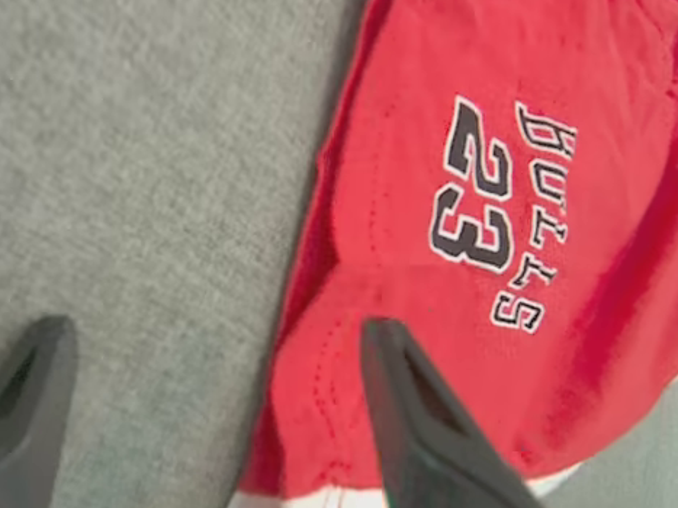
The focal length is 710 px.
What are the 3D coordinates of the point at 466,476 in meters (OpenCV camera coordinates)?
(0.014, 0.025, 0.080)

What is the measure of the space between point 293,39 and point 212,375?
0.06 metres

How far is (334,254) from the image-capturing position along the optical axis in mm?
133

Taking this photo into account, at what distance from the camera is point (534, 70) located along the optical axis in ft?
0.64

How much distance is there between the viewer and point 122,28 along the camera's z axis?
0.312ft

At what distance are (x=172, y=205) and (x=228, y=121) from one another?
0.68 inches

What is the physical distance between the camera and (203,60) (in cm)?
10.8

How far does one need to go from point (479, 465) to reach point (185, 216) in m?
0.06

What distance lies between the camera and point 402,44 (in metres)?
0.14

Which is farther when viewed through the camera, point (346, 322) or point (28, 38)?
point (346, 322)

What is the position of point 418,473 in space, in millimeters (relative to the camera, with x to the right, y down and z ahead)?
(9, 25, 84)

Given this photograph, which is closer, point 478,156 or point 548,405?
point 478,156

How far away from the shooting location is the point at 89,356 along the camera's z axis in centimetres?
9.8

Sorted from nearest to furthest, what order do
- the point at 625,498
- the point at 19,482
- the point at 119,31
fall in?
1. the point at 19,482
2. the point at 119,31
3. the point at 625,498

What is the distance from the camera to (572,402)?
0.21 meters

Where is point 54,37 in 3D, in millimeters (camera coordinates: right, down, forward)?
(-36, -28, 87)

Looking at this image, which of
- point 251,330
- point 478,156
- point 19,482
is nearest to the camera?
point 19,482

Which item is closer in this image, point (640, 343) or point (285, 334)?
point (285, 334)

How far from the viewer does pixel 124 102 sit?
9.7cm

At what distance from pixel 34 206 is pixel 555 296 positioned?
0.506 feet

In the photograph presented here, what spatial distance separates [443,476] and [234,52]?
0.07 meters

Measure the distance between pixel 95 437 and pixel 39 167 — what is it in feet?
0.14

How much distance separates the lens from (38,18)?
0.09m
